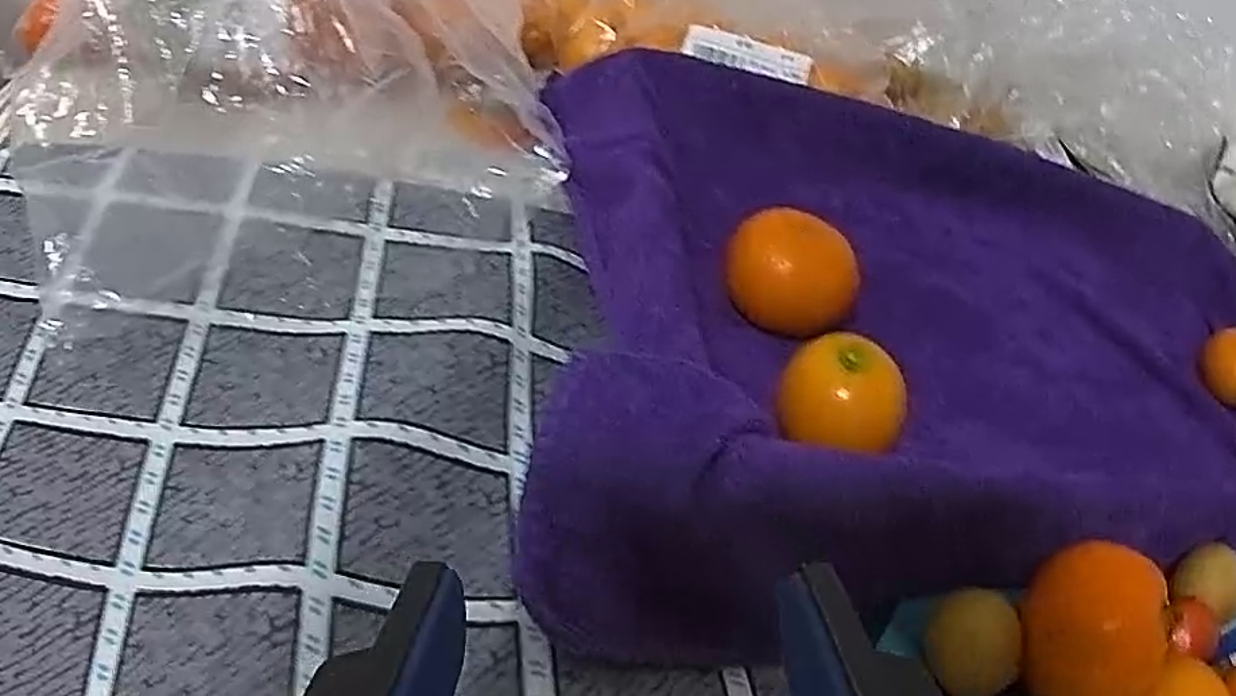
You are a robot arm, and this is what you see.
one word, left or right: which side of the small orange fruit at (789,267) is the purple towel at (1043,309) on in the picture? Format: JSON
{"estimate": "right"}
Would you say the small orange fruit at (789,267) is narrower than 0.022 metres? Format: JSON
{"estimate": false}
